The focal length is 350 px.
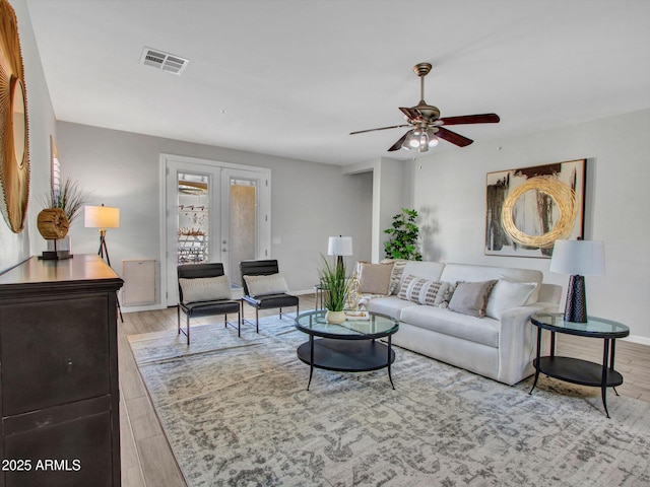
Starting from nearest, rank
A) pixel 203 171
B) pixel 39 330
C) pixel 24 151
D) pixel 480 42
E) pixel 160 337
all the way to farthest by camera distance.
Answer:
1. pixel 39 330
2. pixel 24 151
3. pixel 480 42
4. pixel 160 337
5. pixel 203 171

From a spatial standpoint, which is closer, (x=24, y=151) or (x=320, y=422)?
(x=24, y=151)

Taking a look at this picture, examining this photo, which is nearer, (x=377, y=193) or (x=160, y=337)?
(x=160, y=337)

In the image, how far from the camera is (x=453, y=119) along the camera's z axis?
301 centimetres

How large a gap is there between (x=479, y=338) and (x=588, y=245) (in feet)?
3.69

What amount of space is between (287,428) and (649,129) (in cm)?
501

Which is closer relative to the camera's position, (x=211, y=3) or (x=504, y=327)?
(x=211, y=3)

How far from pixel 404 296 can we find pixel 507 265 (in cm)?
219

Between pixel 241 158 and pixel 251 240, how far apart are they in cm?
150

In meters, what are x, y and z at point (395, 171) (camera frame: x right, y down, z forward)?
(1.41, -1.43, 6.90)

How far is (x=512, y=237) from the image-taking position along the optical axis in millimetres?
5191

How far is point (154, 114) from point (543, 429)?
16.4 ft

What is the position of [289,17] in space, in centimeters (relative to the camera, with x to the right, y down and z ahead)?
(-24, -155, 237)

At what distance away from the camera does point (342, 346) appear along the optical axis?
10.6 feet

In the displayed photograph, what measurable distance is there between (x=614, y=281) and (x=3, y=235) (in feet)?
18.6

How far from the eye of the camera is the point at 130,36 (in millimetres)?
2625

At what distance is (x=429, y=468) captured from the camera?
1878 millimetres

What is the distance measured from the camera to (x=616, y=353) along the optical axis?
3770 millimetres

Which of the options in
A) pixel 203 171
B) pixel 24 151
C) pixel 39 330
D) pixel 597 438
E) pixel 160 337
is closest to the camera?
pixel 39 330

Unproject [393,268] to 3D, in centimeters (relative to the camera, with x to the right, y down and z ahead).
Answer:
(91, 33, 458)

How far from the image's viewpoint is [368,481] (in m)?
1.78

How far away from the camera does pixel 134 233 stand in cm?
527

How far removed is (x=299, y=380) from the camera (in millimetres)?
2941
